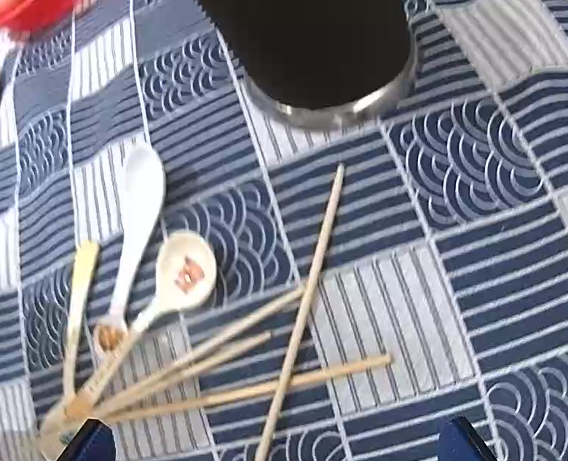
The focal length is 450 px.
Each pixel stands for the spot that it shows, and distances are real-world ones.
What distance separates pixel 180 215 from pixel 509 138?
0.662 ft

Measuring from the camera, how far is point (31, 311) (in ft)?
0.98

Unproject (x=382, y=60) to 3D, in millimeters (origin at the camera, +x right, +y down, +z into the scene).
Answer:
(54, -95, 230)

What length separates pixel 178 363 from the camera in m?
0.24

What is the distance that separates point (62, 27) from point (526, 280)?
49.5cm

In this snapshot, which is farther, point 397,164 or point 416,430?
point 397,164

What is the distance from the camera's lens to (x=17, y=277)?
0.32m

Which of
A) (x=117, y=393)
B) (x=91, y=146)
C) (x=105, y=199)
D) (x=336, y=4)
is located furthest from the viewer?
(x=91, y=146)

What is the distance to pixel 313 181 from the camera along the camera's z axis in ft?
0.84

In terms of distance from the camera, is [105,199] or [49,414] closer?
[49,414]

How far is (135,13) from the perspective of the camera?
0.38 m

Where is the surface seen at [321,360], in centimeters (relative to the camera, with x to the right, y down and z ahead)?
(1.9, 6.6, 22.0)

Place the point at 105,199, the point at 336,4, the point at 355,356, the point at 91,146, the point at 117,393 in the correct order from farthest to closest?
1. the point at 91,146
2. the point at 105,199
3. the point at 117,393
4. the point at 355,356
5. the point at 336,4

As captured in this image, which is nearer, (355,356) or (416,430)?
(416,430)

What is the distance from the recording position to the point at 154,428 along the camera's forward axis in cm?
23.7

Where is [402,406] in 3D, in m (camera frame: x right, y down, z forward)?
(0.058, 0.083, 0.200)

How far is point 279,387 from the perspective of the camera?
0.22 meters

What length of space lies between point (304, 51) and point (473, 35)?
0.13 m

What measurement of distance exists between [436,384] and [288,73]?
175 millimetres

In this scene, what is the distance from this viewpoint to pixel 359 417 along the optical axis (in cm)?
20.5

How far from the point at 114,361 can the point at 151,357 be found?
0.02 m

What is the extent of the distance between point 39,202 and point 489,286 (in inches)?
13.05

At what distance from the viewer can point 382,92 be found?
0.25 meters
